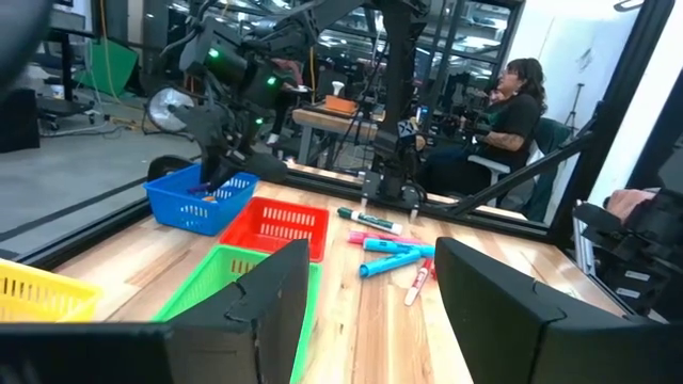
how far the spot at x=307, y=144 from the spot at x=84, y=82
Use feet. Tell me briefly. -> My estimate is 10.9ft.
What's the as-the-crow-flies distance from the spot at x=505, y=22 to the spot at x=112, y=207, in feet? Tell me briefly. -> Estimated: 13.1ft.
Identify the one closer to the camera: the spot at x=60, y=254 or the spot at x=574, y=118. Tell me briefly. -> The nearer one is the spot at x=60, y=254.
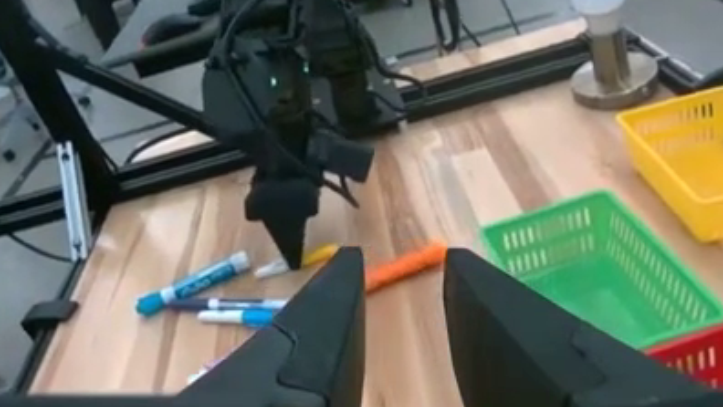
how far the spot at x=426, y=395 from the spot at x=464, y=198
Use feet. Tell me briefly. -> My estimate is 0.8ft.
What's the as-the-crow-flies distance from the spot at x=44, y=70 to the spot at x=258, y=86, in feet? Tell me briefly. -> Estimated: 1.2ft.
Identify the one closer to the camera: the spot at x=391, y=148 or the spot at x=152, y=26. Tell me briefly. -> The nearer one is the spot at x=391, y=148.
